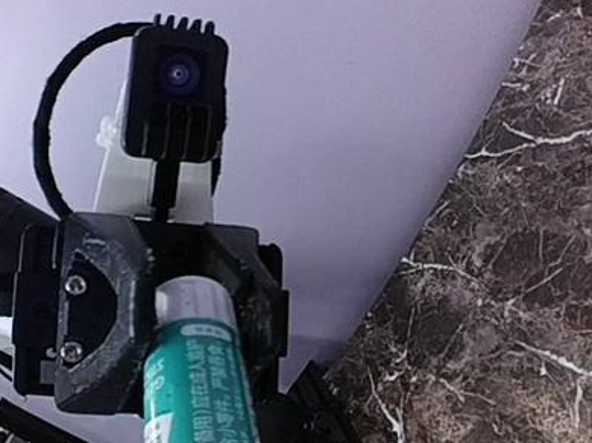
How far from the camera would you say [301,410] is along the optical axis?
49.4 cm

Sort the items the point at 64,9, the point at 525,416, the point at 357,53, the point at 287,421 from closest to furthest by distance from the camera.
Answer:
the point at 525,416 < the point at 287,421 < the point at 64,9 < the point at 357,53

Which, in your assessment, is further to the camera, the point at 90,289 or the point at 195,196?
the point at 195,196

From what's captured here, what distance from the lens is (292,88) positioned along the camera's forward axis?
653mm

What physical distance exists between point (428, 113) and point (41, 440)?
717 mm

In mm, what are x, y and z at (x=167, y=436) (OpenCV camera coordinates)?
(-22, 39, 86)

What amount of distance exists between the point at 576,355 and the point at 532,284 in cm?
9.7

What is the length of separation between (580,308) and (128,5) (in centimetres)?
59.0

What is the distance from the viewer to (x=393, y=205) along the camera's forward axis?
2.325ft

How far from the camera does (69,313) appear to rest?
0.478ft

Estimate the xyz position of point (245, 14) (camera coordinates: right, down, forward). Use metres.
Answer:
(-0.058, -0.263, 0.624)

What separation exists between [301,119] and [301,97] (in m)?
0.027

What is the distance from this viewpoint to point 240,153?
2.129 ft

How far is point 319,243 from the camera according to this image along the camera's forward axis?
69.2cm

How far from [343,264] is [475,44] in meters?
0.375

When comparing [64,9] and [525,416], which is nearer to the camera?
[525,416]

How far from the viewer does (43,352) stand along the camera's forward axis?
0.546 feet

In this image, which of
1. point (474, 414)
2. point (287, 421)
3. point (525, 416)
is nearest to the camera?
point (525, 416)

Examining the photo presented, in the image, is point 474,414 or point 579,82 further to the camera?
point 579,82

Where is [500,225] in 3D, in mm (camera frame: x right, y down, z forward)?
(221, 3, 535)

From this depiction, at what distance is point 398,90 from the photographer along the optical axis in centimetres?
68.7

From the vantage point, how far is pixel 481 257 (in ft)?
1.765

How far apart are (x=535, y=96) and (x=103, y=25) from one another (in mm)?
538
